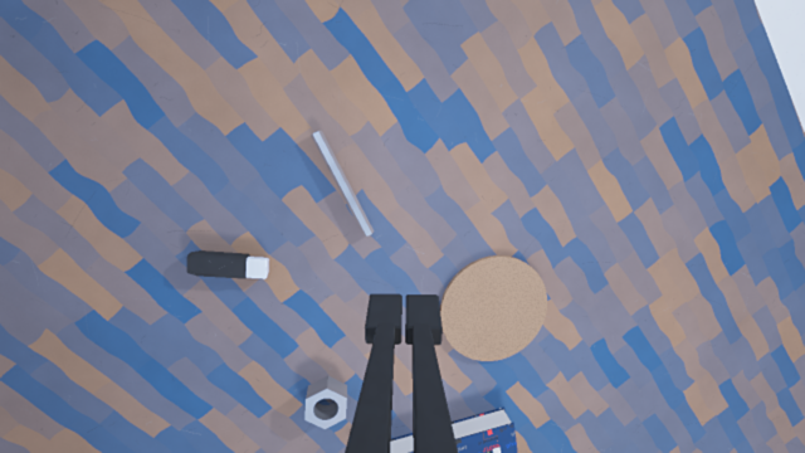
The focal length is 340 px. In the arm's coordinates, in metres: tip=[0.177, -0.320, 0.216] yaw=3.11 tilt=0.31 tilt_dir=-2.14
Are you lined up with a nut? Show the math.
Nut: pixel (326, 412)
Going straight down, the gripper lands at: (371, 217)
Offset right in the picture ≈ -0.039 m
Offset up in the picture ≈ -0.162 m
Picture right, in the arm's axes = (cos(yaw), sin(yaw)) = (cos(3.11), sin(3.11)) = (-1.000, 0.032)
Picture up, in the arm's axes = (-sin(yaw), cos(yaw)) = (-0.032, -1.000)
Move = offset right · picture right + offset up · picture up = -0.039 · (-1.000, 0.032) + (-0.162) · (-0.032, -1.000) = (0.044, 0.161) m
Goal = tip + move = (0.177, -0.320) + (0.044, 0.161) = (0.221, -0.159) m
Length of the move = √(0.044² + 0.161²) = 0.167 m
Lined up (within 0.02 m)? 0.167 ≥ 0.02, so no
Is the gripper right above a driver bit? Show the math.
Driver bit: pixel (342, 183)
Going straight down, the gripper lands at: (371, 217)
Offset right in the picture ≈ -0.021 m
Offset up in the picture ≈ 0.027 m
Picture right, in the arm's axes = (cos(yaw), sin(yaw)) = (cos(3.11), sin(3.11)) = (-1.000, 0.032)
Picture up, in the arm's axes = (-sin(yaw), cos(yaw)) = (-0.032, -1.000)
Move = offset right · picture right + offset up · picture up = -0.021 · (-1.000, 0.032) + 0.027 · (-0.032, -1.000) = (0.020, -0.028) m
Goal = tip + move = (0.177, -0.320) + (0.020, -0.028) = (0.197, -0.348) m
Length of the move = √(0.020² + (-0.028)²) = 0.034 m
Lined up (within 0.02 m)? 0.034 ≥ 0.02, so no
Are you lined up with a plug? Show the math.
Plug: pixel (227, 264)
Going straight down, the gripper lands at: (371, 217)
Offset right in the picture ≈ -0.104 m
Offset up in the picture ≈ -0.030 m
Picture right, in the arm's axes = (cos(yaw), sin(yaw)) = (cos(3.11), sin(3.11)) = (-1.000, 0.032)
Picture up, in the arm's axes = (-sin(yaw), cos(yaw)) = (-0.032, -1.000)
Move = offset right · picture right + offset up · picture up = -0.104 · (-1.000, 0.032) + (-0.030) · (-0.032, -1.000) = (0.105, 0.027) m
Goal = tip + move = (0.177, -0.320) + (0.105, 0.027) = (0.282, -0.293) m
Length of the move = √(0.105² + 0.027²) = 0.108 m
Lined up (within 0.02 m)? 0.108 ≥ 0.02, so no
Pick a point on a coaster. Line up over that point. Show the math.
Coaster: pixel (493, 307)
Going straight down, the gripper lands at: (371, 217)
Offset right in the picture ≈ 0.105 m
Offset up in the picture ≈ -0.079 m
Picture right, in the arm's axes = (cos(yaw), sin(yaw)) = (cos(3.11), sin(3.11)) = (-1.000, 0.032)
Picture up, in the arm's axes = (-sin(yaw), cos(yaw)) = (-0.032, -1.000)
Move = offset right · picture right + offset up · picture up = 0.105 · (-1.000, 0.032) + (-0.079) · (-0.032, -1.000) = (-0.102, 0.082) m
Goal = tip + move = (0.177, -0.320) + (-0.102, 0.082) = (0.075, -0.238) m
Length of the move = √((-0.102)² + 0.082²) = 0.131 m
Already lined up (within 0.02 m)? 0.131 ≥ 0.02, so no
